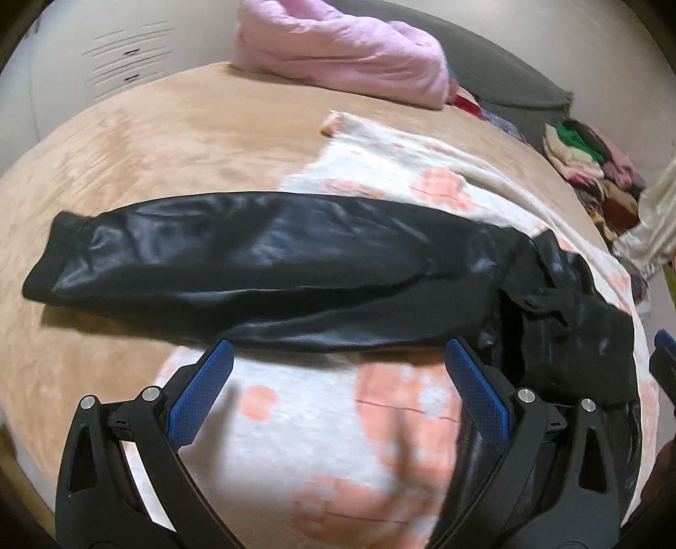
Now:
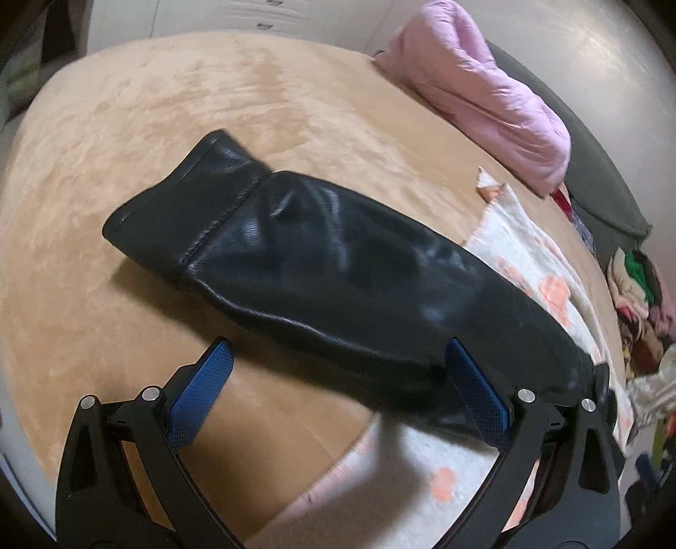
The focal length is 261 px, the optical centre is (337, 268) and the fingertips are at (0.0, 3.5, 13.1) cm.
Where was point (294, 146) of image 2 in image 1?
[129, 187]
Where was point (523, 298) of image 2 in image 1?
[360, 203]
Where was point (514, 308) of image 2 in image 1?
[341, 217]
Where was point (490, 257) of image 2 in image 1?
[311, 184]
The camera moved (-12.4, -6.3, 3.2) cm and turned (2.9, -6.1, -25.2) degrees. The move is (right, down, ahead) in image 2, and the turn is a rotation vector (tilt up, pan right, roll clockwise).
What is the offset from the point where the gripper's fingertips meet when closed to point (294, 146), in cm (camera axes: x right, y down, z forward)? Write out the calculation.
Same point in image 1: (129, 187)
Lens distortion: too large to triangulate
Depth by eye ≈ 22.7 cm
Right of the camera ≈ -4.1 cm
Down from the camera ≈ -11.5 cm
Offset = (right, down, depth) - fingertips = (-4.1, -11.5, 22.7) - (0.0, 3.5, 13.1) = (-4.1, -15.0, 9.6) cm
Is that point where the fingertips would close? no
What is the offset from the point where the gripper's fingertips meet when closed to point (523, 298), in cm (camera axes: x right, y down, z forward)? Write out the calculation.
Same point in image 1: (360, 203)
Lens distortion: too large to triangulate
Depth by eye ≈ 20.7 cm
Right of the camera ≈ 18.2 cm
Down from the camera ≈ 3.0 cm
Offset = (right, down, depth) - fingertips = (18.2, 3.0, 20.7) - (0.0, 3.5, 13.1) = (18.2, -0.5, 7.6) cm
Is that point where the fingertips would close? no
